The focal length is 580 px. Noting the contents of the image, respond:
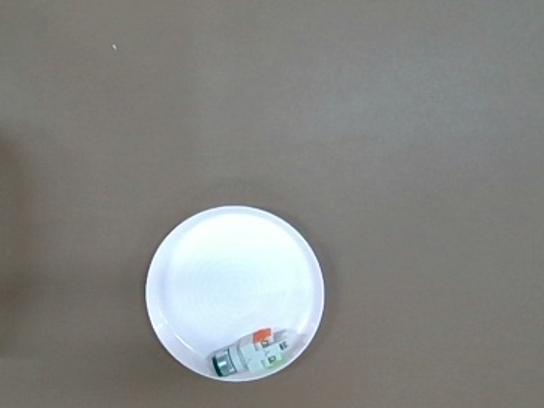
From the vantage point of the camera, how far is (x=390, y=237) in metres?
0.61

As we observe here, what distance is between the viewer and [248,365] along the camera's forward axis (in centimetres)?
58.9

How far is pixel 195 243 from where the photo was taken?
1.961 ft

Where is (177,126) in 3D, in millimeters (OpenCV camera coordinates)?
(-97, -78, 603)

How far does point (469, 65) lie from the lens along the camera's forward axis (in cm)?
59.8

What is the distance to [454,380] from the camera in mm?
612

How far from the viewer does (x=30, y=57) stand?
601mm

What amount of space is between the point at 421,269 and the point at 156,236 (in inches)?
11.02

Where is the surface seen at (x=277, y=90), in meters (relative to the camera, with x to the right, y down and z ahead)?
(0.006, -0.114, 0.601)

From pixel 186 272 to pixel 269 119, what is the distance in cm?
17.8

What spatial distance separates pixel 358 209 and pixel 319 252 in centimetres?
6.0

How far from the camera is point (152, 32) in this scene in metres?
0.60

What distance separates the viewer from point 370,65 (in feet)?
1.97

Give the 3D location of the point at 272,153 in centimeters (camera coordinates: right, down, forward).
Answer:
(0.0, -5.1, 60.4)

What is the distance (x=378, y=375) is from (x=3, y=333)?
409 mm

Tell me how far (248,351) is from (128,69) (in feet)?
1.03

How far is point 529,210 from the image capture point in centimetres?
60.3
